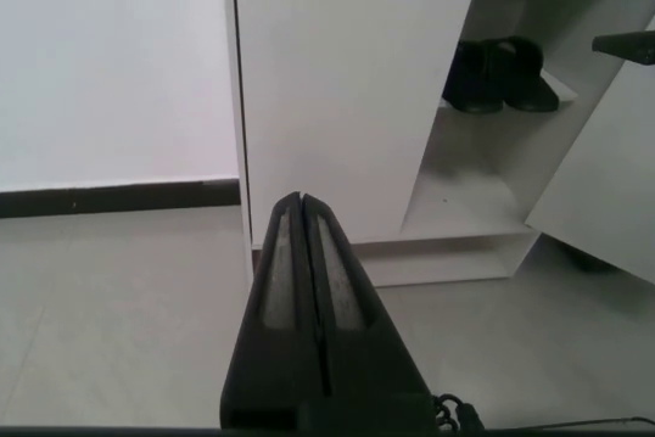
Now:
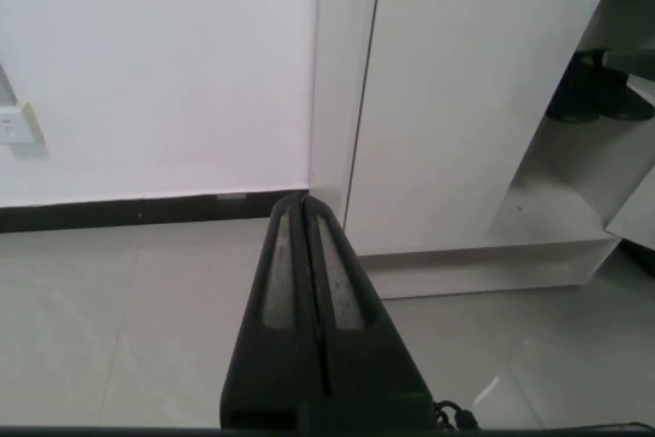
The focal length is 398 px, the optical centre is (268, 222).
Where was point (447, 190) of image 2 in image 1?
[352, 182]
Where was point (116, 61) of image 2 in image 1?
[25, 47]
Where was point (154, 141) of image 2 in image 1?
[76, 130]
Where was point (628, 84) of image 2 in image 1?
[542, 74]
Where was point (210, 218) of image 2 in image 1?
[143, 207]
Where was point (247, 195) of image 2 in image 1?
[179, 184]
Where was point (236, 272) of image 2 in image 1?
[162, 262]
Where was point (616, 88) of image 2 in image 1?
[528, 77]
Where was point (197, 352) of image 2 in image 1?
[111, 343]
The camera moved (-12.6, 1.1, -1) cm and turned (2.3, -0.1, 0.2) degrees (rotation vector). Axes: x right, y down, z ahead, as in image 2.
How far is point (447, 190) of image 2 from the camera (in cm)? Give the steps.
In image 1: (352, 182)
Lens distortion: small
Without the rotation = (352, 182) rotated by (-2.3, 0.1, -0.2) degrees = (352, 198)
Shift in x = 352 - 447 = -95 px
Pixels from centre = 352 - 268 = 84 px
Depth = (focal length × move right - pixels from centre × move ahead) / shift = (398 × (-12.6) - 84 × (-1)) / (-95) = (-5014.8 - (-84)) / (-95) = -4930.8 / (-95) = 51.9 cm
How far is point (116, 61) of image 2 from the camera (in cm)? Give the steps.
In image 1: (25, 47)
Lens distortion: small
Without the rotation = (25, 47) rotated by (-2.3, 0.1, -0.2) degrees = (29, 67)
Shift in x = 29 - 116 = -87 px
Pixels from centre = 29 - 268 = -239 px
Depth = (focal length × move right - pixels from centre × move ahead) / shift = (398 × (-12.6) - (-239) × (-1)) / (-87) = (-5014.8 - 239) / (-87) = -5253.8 / (-87) = 60.4 cm
